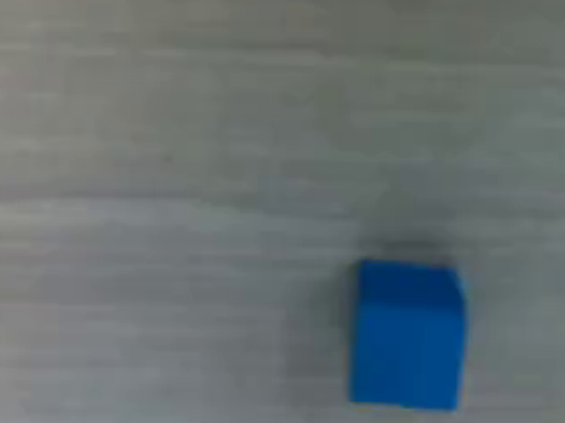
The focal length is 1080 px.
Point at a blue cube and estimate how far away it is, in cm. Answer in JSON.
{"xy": [409, 342], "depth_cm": 24.9}
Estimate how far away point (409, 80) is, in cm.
26.0
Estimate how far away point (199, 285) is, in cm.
27.3
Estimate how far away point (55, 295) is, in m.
0.273
